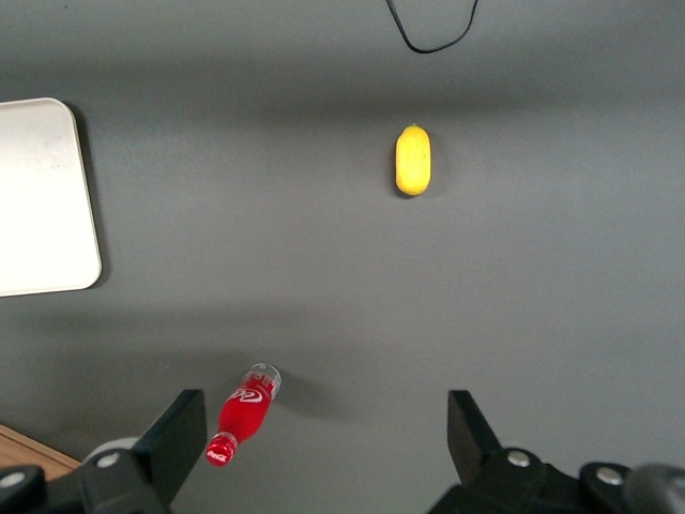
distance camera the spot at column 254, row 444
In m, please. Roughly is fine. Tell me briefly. 0.62 m from the camera.
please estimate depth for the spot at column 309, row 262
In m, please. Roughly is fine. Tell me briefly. 0.58 m.
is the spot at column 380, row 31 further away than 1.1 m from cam no
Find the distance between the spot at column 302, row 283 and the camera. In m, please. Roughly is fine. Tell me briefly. Estimated at 0.59 m.
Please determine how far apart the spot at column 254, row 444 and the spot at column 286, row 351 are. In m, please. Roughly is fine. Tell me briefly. The distance is about 0.15 m.
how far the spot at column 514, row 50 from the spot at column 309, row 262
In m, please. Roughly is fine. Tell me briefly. Straight line: 0.38 m.
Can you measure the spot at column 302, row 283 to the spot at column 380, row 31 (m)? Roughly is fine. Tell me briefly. Estimated: 0.34 m.
